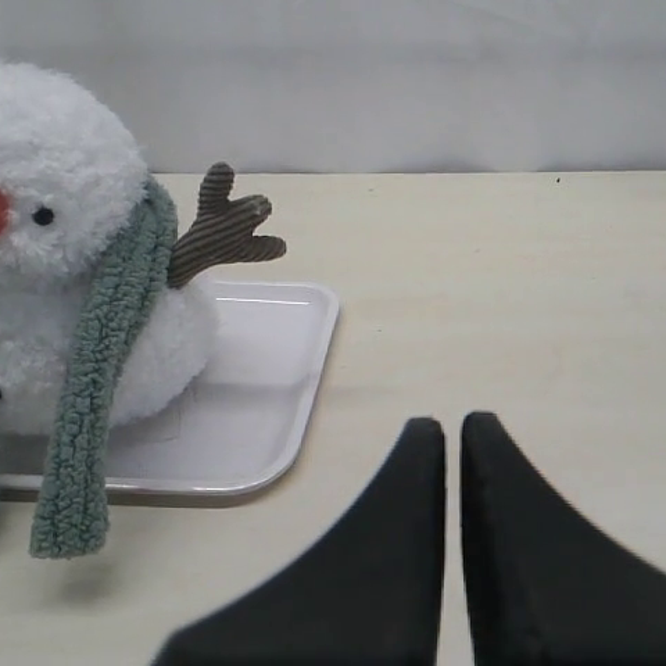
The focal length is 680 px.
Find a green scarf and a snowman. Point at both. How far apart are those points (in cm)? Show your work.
Green scarf: at (70, 527), depth ≈ 28.4 cm
Snowman: at (100, 325), depth ≈ 30.3 cm
Gap in the image plane ≈ 8.3 cm
Depth gap = 30.3 - 28.4 = 1.9 cm
Total distance = √(gap in the image plane² + depth gap²) = √(8.3² + 1.9²) = 8.5 cm
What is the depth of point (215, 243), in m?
0.347
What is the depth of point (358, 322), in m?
0.475
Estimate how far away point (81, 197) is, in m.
0.298
